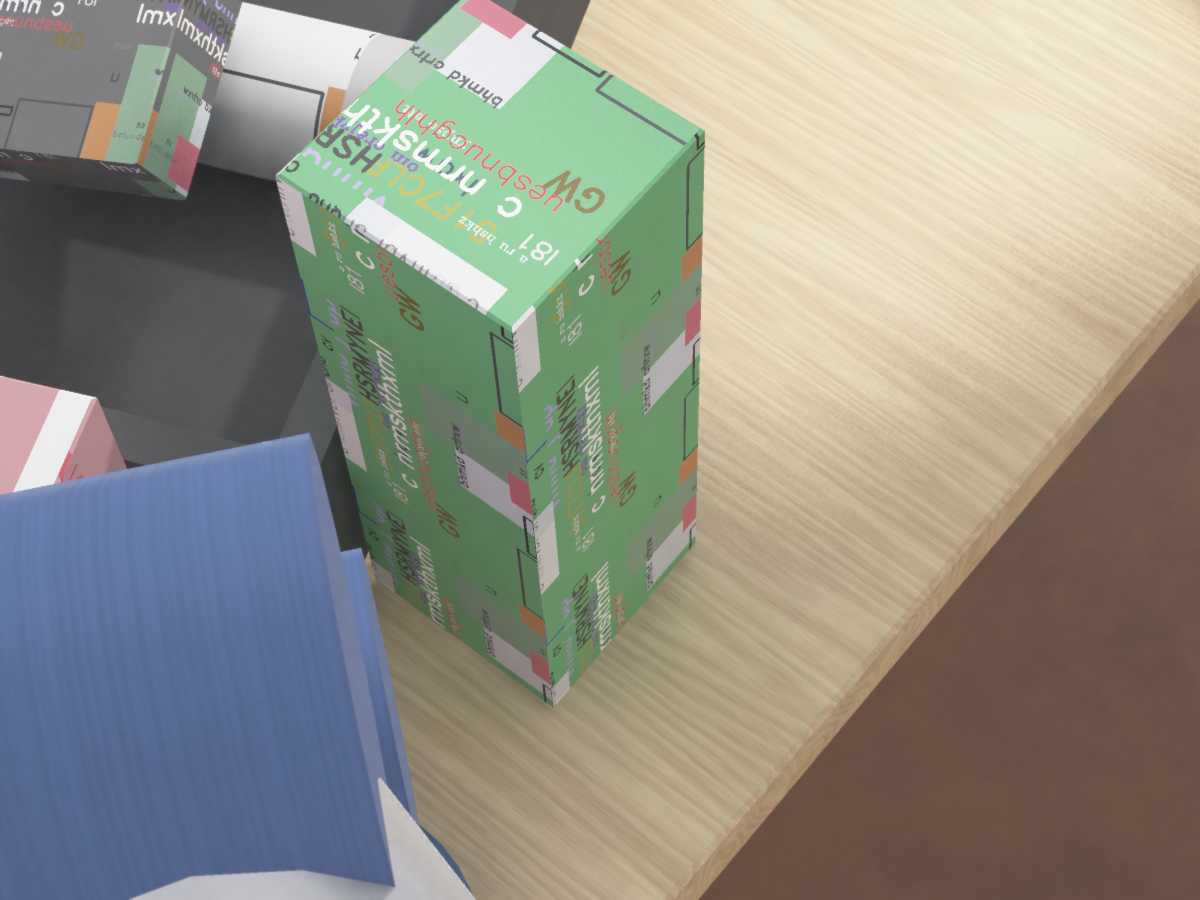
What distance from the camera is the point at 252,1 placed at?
2.591ft

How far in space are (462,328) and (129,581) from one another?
21.2 cm

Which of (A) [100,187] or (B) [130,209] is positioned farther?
(B) [130,209]

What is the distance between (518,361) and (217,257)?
26.8 centimetres

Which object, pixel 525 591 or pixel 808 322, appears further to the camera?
pixel 808 322

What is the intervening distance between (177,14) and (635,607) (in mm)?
222

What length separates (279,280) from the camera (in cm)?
73.1

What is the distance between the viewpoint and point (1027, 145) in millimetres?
754

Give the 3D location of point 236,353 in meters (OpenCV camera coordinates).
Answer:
(-0.115, -0.031, 0.717)

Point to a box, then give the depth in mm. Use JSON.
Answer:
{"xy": [510, 335], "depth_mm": 485}

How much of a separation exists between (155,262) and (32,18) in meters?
0.089

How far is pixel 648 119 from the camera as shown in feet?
1.672

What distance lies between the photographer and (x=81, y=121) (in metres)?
0.673

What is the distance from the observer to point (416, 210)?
1.636 feet

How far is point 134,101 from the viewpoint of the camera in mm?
668

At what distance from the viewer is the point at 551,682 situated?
0.641 metres

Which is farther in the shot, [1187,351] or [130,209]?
[1187,351]

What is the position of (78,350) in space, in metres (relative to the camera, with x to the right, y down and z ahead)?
(-0.166, -0.032, 0.719)
